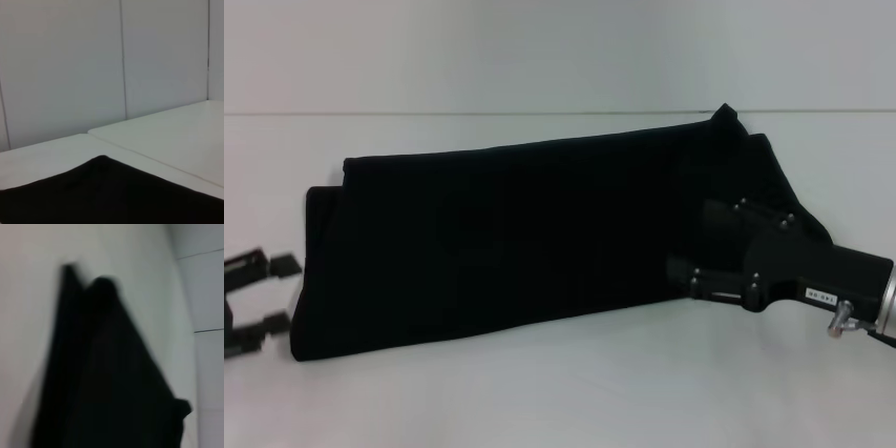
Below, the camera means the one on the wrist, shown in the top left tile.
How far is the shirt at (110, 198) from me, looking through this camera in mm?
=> Maybe 465 mm.
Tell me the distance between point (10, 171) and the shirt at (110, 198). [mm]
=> roughly 255 mm
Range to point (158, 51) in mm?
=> Point (158, 51) sits about 1019 mm away.
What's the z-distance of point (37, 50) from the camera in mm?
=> Point (37, 50) sits about 807 mm away.
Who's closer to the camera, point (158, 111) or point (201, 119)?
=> Point (201, 119) sits closer.
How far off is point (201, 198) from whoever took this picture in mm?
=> The depth is 453 mm.
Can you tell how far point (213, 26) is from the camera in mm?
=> Its depth is about 1097 mm.
